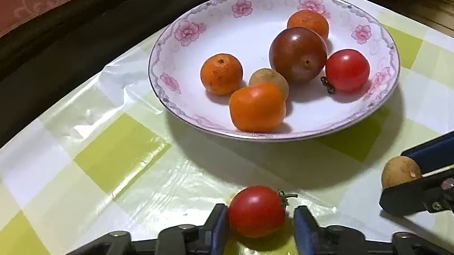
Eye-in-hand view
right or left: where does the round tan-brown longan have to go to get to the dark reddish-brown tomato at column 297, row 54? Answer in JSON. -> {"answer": "left"}
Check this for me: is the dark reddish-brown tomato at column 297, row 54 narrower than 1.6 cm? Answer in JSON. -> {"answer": false}
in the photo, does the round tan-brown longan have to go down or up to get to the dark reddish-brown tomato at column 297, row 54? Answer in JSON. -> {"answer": "up"}
